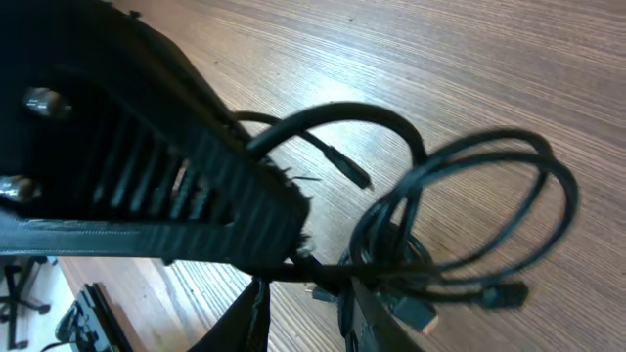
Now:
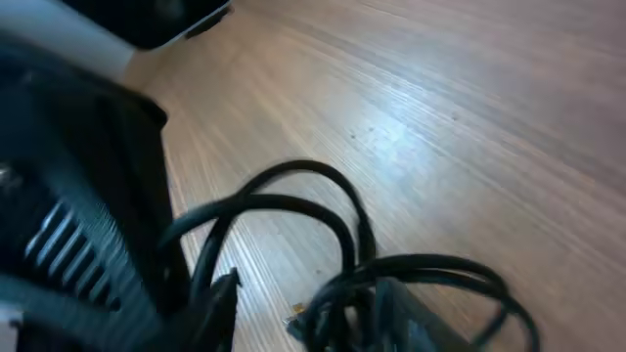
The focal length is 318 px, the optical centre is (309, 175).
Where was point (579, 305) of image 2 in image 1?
[540, 222]
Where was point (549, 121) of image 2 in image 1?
[491, 68]
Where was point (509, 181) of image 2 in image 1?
[466, 127]
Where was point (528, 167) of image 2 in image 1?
[481, 112]
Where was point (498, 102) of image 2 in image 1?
[445, 57]
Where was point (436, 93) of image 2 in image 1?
[387, 57]
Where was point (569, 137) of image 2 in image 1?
[510, 80]
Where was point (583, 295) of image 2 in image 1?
[542, 214]
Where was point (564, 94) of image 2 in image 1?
[500, 42]
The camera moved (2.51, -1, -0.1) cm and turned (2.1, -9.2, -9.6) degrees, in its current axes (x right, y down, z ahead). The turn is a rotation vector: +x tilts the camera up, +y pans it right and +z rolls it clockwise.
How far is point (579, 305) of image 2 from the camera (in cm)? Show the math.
In image 1: (540, 222)
Lens distortion: small
Corrected for the turn = (540, 222) rotated by (-2.1, 9.2, 9.6) degrees = (617, 290)
Disparity in x = 617 - 579 = 38 px
Pixels from centre = 617 - 309 = 308 px
Depth = (focal length · move right - pixels from centre · move ahead) / disparity = (318 · 2.51 - 308 · (-0.1)) / 38 = (798.18 - (-30.8)) / 38 = 828.98 / 38 = 21.8 cm
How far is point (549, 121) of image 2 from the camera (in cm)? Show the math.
In image 1: (491, 68)
Lens distortion: small
Corrected for the turn = (491, 68) rotated by (-2.1, 9.2, 9.6) degrees = (581, 108)
Disparity in x = 581 - 549 = 32 px
Pixels from centre = 581 - 309 = 272 px
Depth = (focal length · move right - pixels from centre · move ahead) / disparity = (318 · 2.51 - 272 · (-0.1)) / 32 = (798.18 - (-27.2)) / 32 = 825.38 / 32 = 25.8 cm
